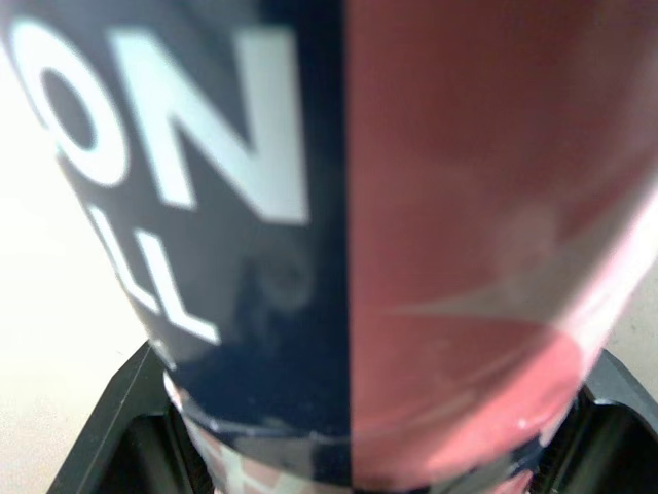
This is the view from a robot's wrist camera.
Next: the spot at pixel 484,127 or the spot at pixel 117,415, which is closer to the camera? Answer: the spot at pixel 484,127
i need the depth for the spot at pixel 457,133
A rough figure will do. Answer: 4cm
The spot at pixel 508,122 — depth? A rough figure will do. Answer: 4cm
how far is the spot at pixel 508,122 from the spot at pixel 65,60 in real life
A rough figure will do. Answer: 5cm
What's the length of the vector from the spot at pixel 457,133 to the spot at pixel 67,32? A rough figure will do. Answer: 4cm
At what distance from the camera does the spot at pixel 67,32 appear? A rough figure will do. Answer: 4cm
